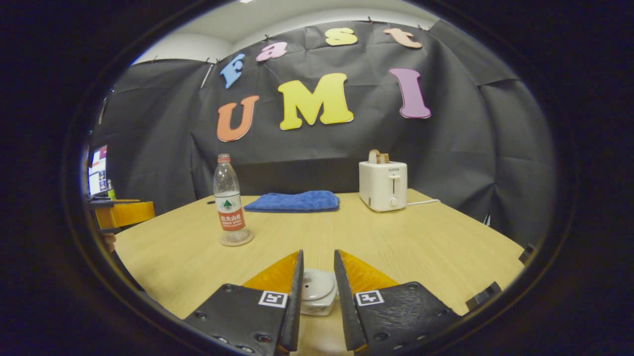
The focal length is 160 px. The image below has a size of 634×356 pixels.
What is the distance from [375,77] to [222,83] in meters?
0.95

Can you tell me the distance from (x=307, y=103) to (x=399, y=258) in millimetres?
817

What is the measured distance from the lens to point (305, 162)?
79.6 cm

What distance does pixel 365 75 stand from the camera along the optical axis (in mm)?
580

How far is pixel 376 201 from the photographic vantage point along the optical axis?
1.748ft

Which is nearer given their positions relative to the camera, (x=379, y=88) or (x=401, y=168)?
(x=401, y=168)

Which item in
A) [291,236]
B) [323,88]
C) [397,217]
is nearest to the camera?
[291,236]

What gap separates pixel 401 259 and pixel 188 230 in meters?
0.60

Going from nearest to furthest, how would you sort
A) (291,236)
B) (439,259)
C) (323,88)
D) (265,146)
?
(439,259) → (291,236) → (323,88) → (265,146)

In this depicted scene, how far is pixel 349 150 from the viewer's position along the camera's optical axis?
73.1 centimetres

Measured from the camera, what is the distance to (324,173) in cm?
80.3

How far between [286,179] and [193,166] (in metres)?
0.70

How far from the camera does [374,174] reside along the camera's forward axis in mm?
519

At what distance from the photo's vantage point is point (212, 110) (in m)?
0.79

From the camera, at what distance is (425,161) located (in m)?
0.64

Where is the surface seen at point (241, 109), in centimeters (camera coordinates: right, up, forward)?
(-41.7, 54.9, 76.7)

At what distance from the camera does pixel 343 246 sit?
33.2cm

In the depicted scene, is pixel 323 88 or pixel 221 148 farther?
pixel 221 148

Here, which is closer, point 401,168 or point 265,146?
point 401,168

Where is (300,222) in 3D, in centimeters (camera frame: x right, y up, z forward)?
(-4.0, -10.4, 49.0)

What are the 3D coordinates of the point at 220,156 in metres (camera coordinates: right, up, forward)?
(-0.208, 0.091, 0.314)

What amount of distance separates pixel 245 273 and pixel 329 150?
67.8 centimetres

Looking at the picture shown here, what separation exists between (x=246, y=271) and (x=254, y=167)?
0.72 meters
